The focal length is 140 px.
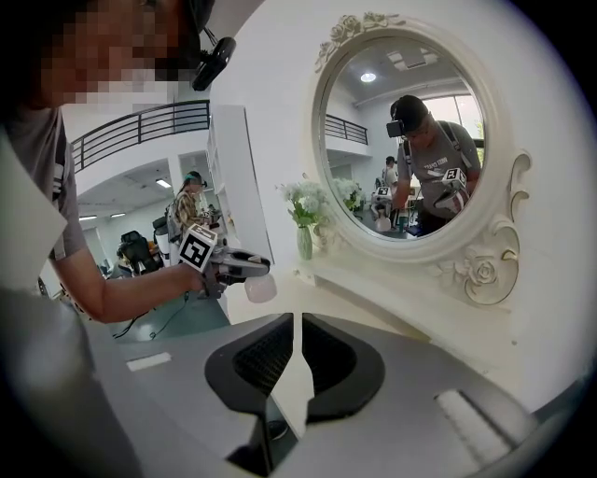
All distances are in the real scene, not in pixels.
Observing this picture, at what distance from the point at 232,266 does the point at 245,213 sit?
0.898 meters

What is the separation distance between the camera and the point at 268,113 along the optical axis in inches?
24.19

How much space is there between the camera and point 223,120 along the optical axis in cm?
80.3

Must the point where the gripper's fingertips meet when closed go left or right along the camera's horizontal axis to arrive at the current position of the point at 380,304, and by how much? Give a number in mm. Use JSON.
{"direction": "right", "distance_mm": 198}

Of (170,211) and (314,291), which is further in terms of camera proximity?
(170,211)

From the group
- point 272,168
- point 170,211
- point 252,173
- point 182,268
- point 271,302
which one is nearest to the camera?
point 182,268

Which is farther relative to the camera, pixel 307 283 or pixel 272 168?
pixel 272 168

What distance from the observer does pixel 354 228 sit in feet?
1.430

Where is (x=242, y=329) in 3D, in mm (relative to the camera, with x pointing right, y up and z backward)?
(-34, -52, -72)

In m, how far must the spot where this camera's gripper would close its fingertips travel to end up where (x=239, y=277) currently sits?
0.247

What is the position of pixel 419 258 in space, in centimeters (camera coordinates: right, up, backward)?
(28.9, -4.1, -27.9)

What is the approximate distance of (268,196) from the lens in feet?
3.161

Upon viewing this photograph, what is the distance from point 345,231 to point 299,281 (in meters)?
0.272

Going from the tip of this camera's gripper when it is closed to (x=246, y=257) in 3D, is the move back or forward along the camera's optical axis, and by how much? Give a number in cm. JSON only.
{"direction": "forward", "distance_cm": 23.2}

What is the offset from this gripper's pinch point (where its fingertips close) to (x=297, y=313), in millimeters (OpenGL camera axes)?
(-1, -176, -312)

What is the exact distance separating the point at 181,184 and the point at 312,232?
121.24 inches

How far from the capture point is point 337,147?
39.8 centimetres

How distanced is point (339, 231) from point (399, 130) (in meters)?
0.345

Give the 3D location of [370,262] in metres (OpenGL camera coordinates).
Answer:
(0.222, -0.068, -0.411)

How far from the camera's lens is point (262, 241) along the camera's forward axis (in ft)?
3.975

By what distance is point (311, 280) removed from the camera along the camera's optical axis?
0.521 metres

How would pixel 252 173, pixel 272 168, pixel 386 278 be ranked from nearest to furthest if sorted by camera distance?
pixel 386 278, pixel 272 168, pixel 252 173

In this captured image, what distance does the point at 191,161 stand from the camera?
2.562 meters

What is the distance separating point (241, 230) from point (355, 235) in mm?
928

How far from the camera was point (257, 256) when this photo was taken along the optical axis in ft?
1.111

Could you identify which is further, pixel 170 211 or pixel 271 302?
pixel 170 211

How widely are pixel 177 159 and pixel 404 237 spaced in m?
3.564
